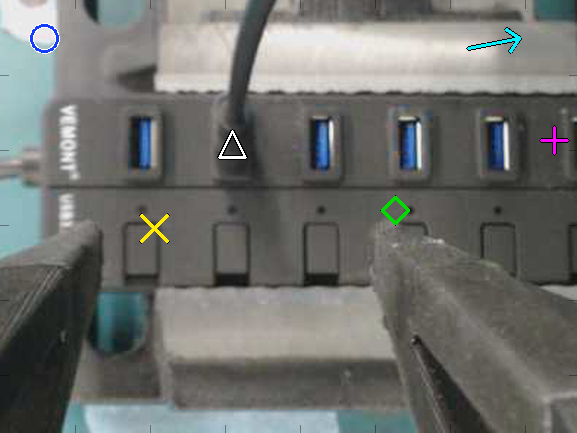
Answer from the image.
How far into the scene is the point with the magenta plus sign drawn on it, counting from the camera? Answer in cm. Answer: 23.1 cm
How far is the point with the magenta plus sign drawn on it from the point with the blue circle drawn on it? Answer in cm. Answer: 14.7 cm
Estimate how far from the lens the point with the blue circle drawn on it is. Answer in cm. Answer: 27.9 cm
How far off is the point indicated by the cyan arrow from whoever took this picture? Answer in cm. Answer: 23.4 cm
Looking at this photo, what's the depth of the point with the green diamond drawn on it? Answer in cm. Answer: 22.5 cm
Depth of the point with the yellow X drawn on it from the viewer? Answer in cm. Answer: 21.8 cm
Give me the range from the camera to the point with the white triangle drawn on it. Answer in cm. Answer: 20.2 cm
